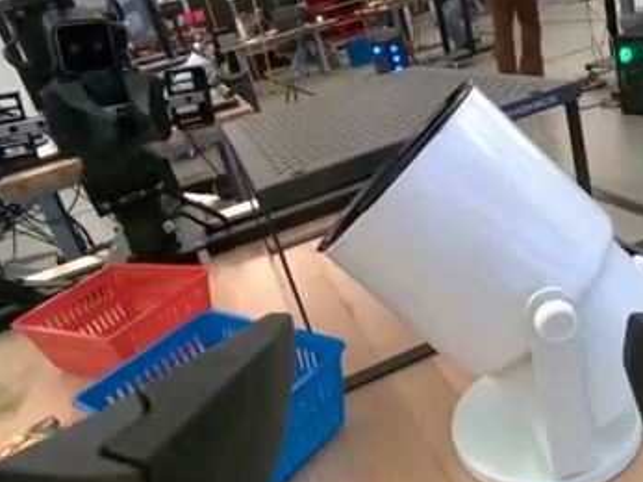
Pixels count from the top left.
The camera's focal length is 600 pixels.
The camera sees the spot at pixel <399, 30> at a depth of 450 cm.
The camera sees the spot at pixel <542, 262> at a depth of 24 cm.
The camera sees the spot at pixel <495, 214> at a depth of 23 cm.
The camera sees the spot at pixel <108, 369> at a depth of 52 cm.
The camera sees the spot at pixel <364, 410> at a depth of 40 cm.
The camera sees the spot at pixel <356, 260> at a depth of 26 cm.
